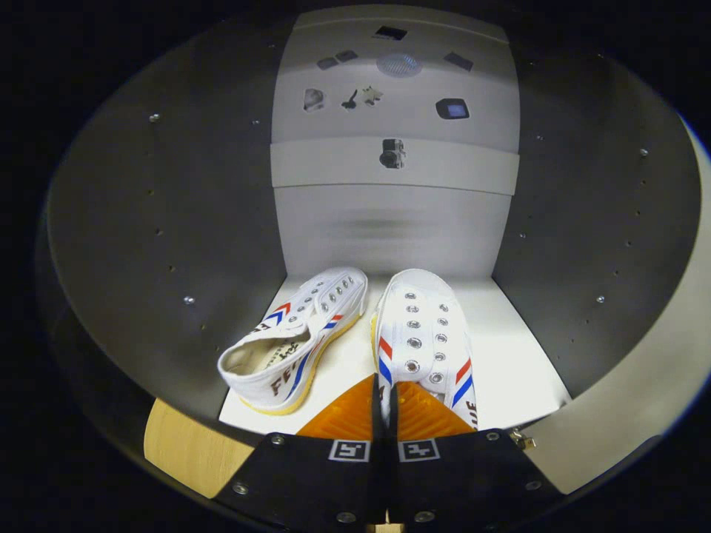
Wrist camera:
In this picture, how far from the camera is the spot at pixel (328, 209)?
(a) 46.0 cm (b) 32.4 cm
b
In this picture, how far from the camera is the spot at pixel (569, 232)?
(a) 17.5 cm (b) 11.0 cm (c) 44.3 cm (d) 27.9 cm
a
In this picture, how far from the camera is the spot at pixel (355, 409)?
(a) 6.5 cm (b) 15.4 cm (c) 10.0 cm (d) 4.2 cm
c
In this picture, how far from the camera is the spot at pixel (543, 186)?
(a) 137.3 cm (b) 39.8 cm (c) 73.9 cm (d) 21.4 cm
d
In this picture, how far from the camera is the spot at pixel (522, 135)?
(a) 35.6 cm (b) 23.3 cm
b
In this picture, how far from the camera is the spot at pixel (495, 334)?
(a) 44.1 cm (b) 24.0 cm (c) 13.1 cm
b
